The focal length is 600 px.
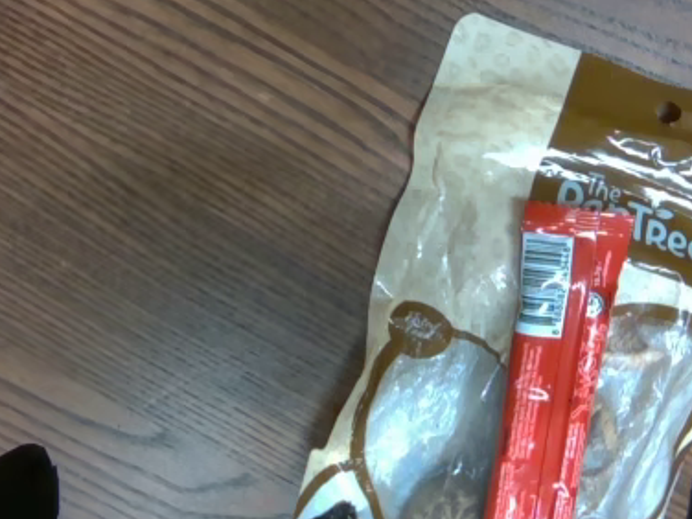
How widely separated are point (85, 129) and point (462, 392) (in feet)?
0.554

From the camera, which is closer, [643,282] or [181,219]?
[643,282]

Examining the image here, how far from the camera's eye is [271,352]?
9.30 inches

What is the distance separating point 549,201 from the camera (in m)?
0.193

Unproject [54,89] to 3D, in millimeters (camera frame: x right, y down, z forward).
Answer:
(-106, -62, 221)

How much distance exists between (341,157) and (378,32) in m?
0.045

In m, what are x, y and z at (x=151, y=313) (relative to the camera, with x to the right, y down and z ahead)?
(-0.076, 0.021, 0.237)

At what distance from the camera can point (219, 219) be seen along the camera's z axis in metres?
0.227

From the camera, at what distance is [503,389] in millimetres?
205

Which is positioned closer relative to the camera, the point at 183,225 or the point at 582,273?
the point at 582,273

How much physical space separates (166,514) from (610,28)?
0.846 feet

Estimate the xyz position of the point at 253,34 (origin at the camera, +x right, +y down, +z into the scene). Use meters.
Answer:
(-0.032, -0.079, 0.212)

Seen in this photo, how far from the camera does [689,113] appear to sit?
0.196 m

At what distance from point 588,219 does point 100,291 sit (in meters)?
0.181

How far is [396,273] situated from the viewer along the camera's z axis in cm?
21.7

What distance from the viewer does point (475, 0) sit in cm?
20.4

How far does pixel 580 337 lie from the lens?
0.188 metres

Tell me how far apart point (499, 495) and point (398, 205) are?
10.7cm

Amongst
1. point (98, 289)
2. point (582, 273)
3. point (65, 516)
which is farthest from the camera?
point (65, 516)

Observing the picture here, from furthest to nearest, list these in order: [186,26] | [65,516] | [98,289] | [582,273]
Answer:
[65,516] > [98,289] > [186,26] > [582,273]

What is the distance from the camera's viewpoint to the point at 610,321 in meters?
0.189

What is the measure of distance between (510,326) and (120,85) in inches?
6.40

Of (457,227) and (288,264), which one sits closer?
(457,227)
